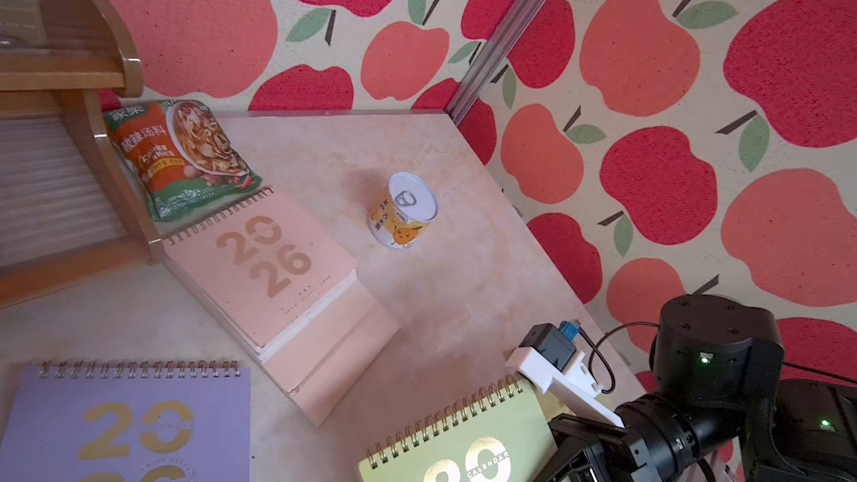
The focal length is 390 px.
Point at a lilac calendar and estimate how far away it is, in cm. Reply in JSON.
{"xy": [119, 434], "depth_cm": 27.6}
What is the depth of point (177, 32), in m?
0.414
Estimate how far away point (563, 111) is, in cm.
69.8
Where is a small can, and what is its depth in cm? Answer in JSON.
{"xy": [403, 210], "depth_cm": 47.4}
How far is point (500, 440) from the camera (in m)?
0.278
